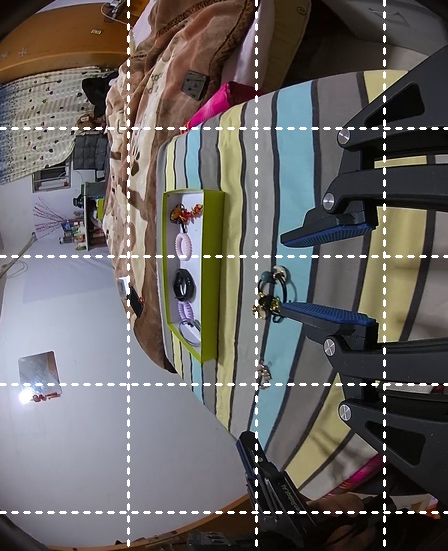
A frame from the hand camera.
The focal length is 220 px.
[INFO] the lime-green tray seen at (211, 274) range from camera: 12.2 inches
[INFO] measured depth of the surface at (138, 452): 41.4 inches
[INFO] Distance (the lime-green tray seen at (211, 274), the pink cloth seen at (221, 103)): 14.6 inches
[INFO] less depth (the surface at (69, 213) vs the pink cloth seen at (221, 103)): the pink cloth seen at (221, 103)
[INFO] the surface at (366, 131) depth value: 2.0 inches
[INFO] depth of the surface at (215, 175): 11.3 inches
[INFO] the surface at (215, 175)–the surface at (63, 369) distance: 72.5 inches
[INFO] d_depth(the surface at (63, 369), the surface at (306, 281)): 42.6 inches
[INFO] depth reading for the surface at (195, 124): 16.1 inches
